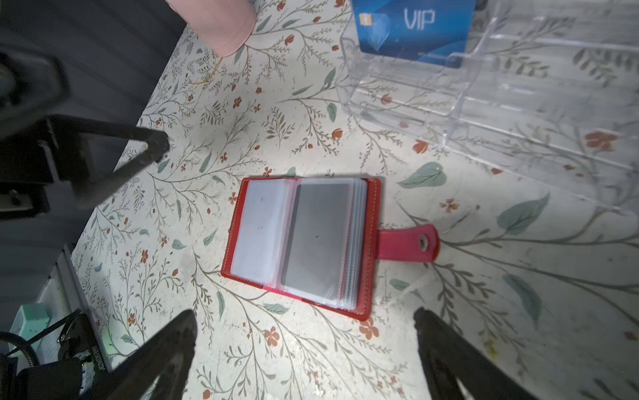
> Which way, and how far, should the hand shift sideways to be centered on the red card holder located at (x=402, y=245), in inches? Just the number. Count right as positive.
2.6
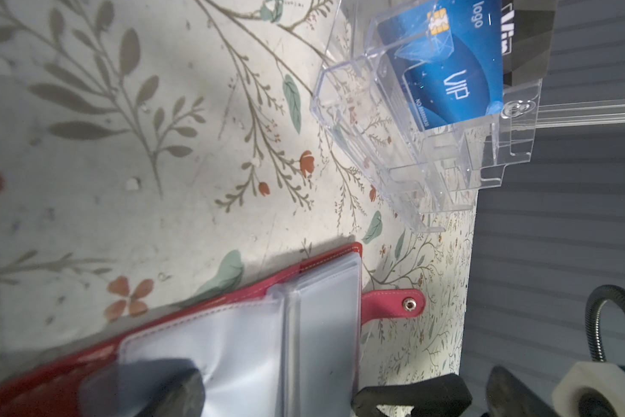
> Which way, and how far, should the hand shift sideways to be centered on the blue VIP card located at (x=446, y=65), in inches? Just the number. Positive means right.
2.2
